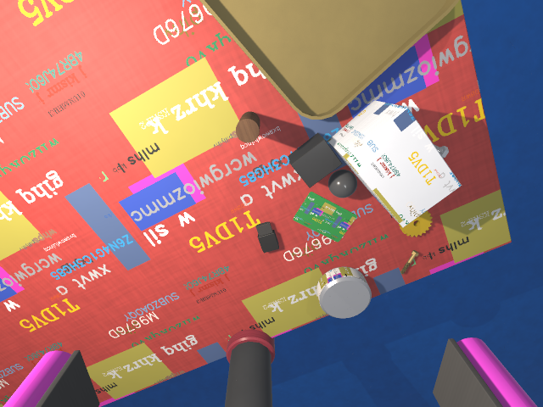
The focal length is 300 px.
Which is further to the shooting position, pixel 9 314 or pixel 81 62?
pixel 9 314

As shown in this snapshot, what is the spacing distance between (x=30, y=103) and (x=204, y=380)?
1561 millimetres

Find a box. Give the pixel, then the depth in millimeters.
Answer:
(394, 160), 321 millimeters

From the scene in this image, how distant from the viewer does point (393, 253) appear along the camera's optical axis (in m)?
0.485

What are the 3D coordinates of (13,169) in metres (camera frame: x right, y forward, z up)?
(-0.360, 0.413, 0.048)

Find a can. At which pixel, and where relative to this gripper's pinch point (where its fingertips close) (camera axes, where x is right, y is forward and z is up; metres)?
(343, 292), offset (0.116, 0.382, -0.092)

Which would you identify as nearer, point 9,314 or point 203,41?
point 203,41

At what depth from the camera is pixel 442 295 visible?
1.359 m

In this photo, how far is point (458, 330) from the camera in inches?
56.96

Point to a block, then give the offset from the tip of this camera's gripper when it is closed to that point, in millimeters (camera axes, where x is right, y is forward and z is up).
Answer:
(314, 160), offset (55, 282, 105)

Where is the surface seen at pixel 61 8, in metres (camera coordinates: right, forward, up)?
(-0.243, 0.341, 0.225)

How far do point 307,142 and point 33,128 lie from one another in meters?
0.366

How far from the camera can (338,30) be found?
35.5cm

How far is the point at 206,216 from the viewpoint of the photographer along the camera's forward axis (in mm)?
450

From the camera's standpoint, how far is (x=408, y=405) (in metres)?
1.663

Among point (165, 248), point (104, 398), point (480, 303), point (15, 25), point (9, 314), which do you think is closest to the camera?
point (15, 25)

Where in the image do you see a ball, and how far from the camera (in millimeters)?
(342, 183), 395 millimeters

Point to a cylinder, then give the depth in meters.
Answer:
(248,127), 0.326 meters

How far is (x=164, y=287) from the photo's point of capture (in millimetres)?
499

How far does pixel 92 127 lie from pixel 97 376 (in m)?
0.487

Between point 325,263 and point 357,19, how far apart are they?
13.64 inches

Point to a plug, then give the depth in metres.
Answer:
[267, 237], 0.454 metres

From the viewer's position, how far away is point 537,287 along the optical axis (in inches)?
53.40
